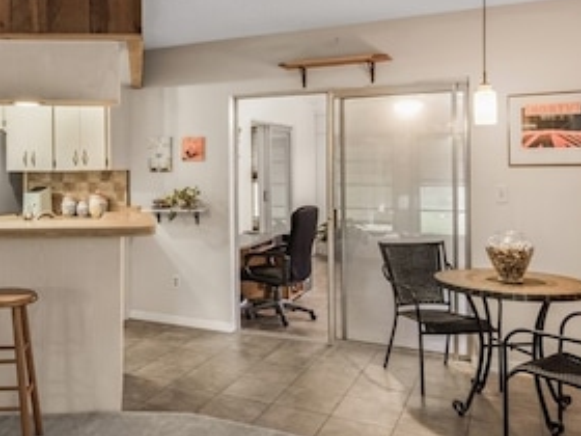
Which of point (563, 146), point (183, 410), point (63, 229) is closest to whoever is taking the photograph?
point (63, 229)

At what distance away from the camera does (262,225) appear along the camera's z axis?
668 centimetres

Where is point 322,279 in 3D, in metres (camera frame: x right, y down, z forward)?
(0.33, 0.70, 7.84)

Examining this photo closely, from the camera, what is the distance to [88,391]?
3.44m

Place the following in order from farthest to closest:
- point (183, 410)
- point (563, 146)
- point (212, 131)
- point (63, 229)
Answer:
point (212, 131), point (563, 146), point (183, 410), point (63, 229)

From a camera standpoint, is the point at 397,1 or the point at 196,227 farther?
the point at 196,227

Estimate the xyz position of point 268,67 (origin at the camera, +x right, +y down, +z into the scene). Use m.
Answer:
(-0.20, -1.23, 5.15)

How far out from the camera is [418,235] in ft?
16.2

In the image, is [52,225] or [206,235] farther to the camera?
[206,235]

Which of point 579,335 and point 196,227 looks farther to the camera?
point 196,227

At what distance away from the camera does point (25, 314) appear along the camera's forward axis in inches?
119

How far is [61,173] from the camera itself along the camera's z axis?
18.4ft

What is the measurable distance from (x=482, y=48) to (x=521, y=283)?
68.8 inches

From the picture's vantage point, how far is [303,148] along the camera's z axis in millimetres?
8265

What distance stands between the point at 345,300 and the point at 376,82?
1702 millimetres

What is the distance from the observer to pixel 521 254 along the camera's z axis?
144 inches

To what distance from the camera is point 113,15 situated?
3347mm

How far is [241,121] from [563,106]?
109 inches

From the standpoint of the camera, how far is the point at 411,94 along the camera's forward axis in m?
4.85

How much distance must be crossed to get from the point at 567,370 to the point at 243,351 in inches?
90.8

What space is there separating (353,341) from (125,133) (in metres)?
2.65

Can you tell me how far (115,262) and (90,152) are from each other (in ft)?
6.68

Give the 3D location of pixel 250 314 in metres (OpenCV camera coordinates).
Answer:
(-0.41, 0.87, 5.96)
